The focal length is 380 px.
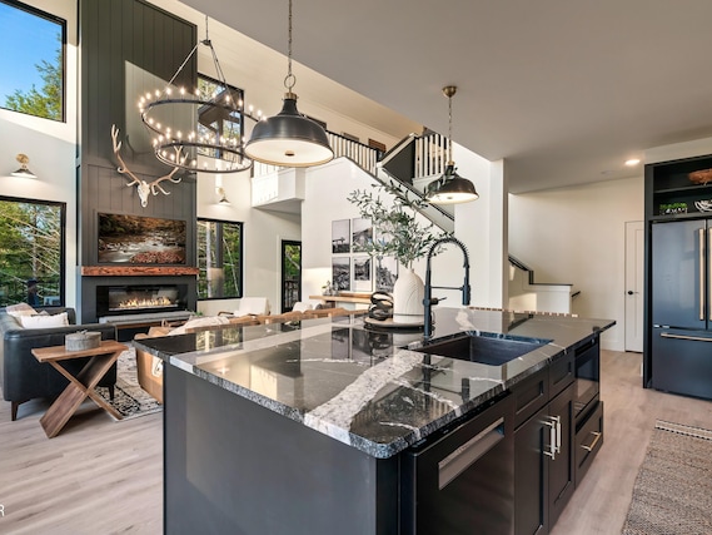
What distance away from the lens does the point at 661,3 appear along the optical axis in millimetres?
1986

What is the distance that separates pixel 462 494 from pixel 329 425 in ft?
1.63

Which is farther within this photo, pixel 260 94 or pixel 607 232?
pixel 260 94

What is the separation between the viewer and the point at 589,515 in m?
2.06

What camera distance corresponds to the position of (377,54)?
8.19ft

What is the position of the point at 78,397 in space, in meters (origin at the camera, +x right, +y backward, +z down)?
(-2.25, -3.03, 1.05)

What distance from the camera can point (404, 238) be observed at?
2195 mm

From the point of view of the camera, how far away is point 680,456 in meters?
2.70

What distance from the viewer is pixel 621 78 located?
276cm

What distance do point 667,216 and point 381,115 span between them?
355 inches

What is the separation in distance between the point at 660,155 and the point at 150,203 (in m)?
7.64

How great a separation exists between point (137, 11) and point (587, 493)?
9279 millimetres

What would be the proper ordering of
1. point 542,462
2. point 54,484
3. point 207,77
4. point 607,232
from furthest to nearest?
point 207,77 → point 607,232 → point 54,484 → point 542,462

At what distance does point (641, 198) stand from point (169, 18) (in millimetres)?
8964

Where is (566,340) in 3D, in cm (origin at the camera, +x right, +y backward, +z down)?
(103, -189, 36)

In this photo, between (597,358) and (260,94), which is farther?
(260,94)

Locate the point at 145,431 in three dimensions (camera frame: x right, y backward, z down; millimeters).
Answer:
(-1680, -2996, 1308)

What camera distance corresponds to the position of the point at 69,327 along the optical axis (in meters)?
3.39

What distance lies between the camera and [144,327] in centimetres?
661

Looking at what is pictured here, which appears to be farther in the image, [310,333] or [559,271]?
[559,271]

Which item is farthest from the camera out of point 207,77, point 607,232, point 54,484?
point 207,77

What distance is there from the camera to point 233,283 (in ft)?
28.9

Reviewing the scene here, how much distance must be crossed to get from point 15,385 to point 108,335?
0.77m
